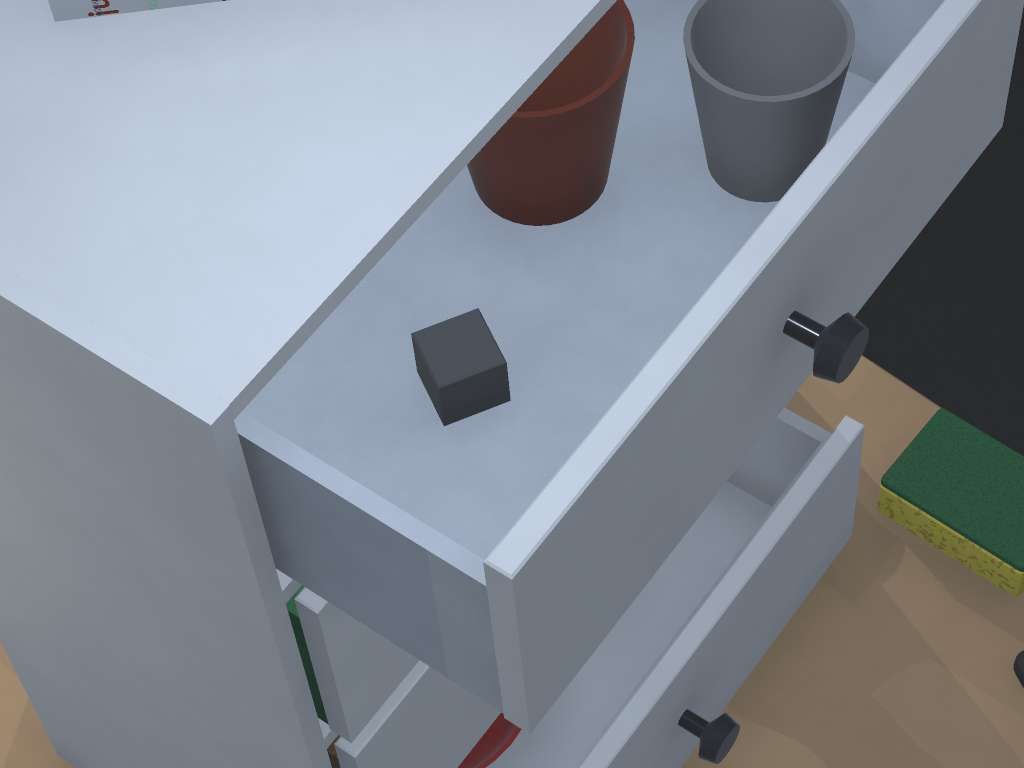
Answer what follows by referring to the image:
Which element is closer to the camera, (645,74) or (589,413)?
(589,413)

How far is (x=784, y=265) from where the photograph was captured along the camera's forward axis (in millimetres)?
883

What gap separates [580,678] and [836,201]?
52.1 centimetres

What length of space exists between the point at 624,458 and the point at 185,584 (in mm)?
228

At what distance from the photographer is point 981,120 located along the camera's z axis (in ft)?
3.326

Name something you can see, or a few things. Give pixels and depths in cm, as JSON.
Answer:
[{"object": "block", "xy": [461, 367], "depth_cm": 95.6}]

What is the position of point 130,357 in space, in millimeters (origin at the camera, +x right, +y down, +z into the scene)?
(-134, -9, 843)

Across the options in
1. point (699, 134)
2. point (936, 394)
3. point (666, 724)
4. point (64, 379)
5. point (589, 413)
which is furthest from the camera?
point (936, 394)

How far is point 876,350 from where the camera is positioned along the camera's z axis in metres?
2.537

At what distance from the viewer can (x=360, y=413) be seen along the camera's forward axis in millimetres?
982

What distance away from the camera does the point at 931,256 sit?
2601mm

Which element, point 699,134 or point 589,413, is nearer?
point 589,413

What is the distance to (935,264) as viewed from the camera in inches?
102.16

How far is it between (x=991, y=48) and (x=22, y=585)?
1.678 feet

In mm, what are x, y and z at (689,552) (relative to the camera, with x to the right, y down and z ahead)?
(103, 98, 1398)

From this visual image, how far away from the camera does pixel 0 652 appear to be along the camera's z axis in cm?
140.2

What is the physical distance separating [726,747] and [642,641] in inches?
4.63

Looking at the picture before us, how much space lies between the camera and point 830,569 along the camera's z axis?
140.1 centimetres
